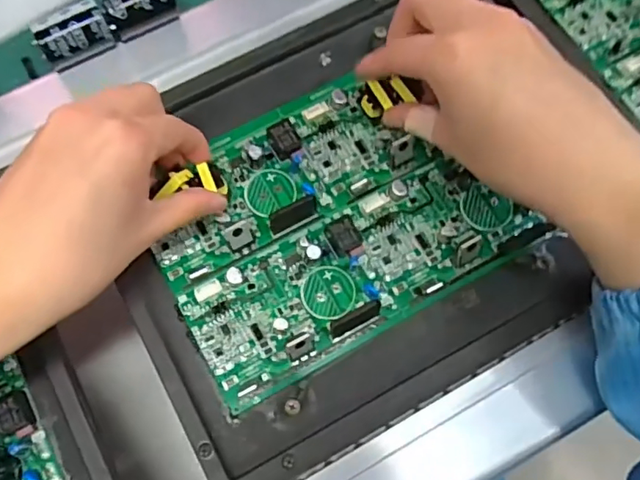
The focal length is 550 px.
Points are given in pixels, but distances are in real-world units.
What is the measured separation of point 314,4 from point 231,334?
0.744 feet

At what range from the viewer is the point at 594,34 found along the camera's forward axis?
1.230 ft

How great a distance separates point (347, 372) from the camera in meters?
0.305

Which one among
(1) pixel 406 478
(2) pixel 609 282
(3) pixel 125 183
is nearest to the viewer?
(3) pixel 125 183

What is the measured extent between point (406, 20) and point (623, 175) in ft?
0.441

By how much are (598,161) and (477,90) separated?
0.194 ft

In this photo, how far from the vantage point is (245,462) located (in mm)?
284

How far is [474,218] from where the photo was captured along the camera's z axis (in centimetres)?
33.4

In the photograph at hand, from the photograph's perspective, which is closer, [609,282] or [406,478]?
[609,282]

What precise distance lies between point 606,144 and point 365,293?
141 millimetres

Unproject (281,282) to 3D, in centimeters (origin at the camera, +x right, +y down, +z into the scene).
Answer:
(-2.2, 2.4, 31.5)

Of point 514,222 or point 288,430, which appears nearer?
point 288,430

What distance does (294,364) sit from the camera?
302 mm

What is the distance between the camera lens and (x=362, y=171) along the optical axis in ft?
1.111

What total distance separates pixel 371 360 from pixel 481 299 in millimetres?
72

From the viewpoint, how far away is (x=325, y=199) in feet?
1.089

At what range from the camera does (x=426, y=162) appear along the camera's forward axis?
34.4 centimetres

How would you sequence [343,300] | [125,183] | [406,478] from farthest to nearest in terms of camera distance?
[406,478]
[343,300]
[125,183]

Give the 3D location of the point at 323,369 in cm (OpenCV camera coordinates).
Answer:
(0.2, 7.2, 30.3)

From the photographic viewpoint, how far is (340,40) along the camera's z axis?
0.366m

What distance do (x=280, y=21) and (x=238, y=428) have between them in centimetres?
25.9

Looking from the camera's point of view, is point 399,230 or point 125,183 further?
point 399,230

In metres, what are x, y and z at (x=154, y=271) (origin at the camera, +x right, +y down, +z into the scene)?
(-0.095, 0.018, 0.309)
